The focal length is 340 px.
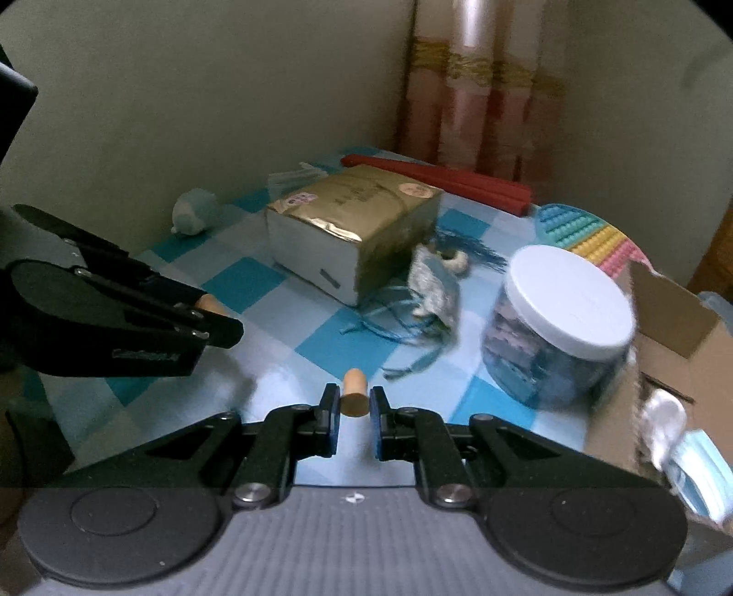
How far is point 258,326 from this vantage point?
0.785ft

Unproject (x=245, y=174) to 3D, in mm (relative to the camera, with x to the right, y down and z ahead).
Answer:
(-136, -171, 380)

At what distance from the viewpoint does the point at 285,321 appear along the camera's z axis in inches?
9.60

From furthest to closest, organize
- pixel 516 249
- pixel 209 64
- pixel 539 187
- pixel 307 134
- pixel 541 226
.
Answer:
pixel 539 187
pixel 307 134
pixel 541 226
pixel 516 249
pixel 209 64

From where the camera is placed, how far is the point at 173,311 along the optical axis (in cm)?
12.6

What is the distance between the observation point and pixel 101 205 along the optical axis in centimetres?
23.8

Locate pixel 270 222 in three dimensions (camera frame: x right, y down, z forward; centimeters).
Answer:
(-6.8, -7.3, 25.9)

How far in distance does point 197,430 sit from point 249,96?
1.226 ft

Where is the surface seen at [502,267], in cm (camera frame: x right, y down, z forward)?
(14.3, -4.6, 31.2)

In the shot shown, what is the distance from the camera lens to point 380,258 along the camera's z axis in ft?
0.81

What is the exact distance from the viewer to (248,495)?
0.06 meters

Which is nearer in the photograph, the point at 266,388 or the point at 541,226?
the point at 266,388

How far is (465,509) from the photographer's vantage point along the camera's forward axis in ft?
0.19

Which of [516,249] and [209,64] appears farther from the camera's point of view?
[516,249]

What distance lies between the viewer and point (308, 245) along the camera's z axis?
0.25m

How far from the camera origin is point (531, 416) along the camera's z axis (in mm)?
197

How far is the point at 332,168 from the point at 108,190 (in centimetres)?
30.6

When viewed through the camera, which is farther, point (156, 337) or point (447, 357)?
point (447, 357)

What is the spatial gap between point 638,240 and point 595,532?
3.967ft

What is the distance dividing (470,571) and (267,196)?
0.41 meters

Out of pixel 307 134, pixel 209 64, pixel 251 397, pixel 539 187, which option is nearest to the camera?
pixel 251 397

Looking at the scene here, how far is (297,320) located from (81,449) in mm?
181

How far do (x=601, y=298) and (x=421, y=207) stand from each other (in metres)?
0.16
